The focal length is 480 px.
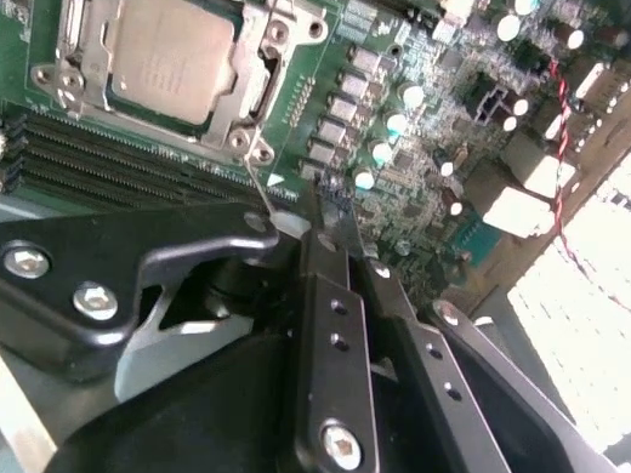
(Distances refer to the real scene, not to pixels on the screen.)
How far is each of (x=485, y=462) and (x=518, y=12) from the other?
0.161 metres

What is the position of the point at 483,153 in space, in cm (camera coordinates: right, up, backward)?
(7.4, 3.7, -21.5)

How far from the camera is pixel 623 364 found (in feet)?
0.510

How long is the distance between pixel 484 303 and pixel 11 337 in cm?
20.1

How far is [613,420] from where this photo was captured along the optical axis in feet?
0.500

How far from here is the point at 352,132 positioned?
205 mm

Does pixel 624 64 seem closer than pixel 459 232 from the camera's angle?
Yes

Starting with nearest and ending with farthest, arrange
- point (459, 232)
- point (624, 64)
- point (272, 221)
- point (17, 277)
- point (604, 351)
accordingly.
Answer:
point (17, 277) < point (272, 221) < point (604, 351) < point (624, 64) < point (459, 232)

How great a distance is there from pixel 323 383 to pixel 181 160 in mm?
159

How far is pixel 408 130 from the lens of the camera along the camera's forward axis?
207 millimetres

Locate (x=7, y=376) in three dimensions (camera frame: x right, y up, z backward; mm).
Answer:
(-43, -20, -64)

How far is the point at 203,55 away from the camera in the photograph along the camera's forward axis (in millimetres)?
176

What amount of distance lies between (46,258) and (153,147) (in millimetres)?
143

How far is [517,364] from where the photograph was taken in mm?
195

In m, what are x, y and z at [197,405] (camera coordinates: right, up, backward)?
(-0.017, -0.024, -0.066)

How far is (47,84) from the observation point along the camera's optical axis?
186mm

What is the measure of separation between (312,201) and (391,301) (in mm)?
47

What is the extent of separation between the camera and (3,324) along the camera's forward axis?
6.5 cm

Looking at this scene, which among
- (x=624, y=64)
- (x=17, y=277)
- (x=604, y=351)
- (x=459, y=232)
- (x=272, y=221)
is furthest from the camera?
(x=459, y=232)

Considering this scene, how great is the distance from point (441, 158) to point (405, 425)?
14.7 centimetres

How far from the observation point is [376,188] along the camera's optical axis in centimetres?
22.3

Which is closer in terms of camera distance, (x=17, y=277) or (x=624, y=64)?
(x=17, y=277)
